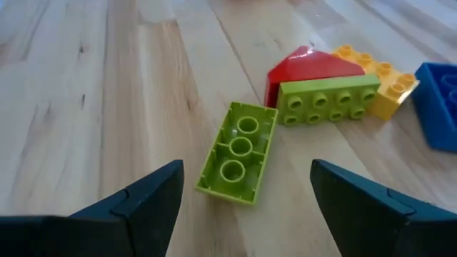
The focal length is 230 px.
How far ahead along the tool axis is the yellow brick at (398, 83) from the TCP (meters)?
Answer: The yellow brick at (398, 83): 0.063 m.
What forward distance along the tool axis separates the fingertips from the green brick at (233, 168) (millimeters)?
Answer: 17 mm forward.
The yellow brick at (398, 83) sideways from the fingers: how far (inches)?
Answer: 4.2 in right, more or less.
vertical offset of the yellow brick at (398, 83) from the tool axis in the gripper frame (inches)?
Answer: You'd move 1.3 in up.
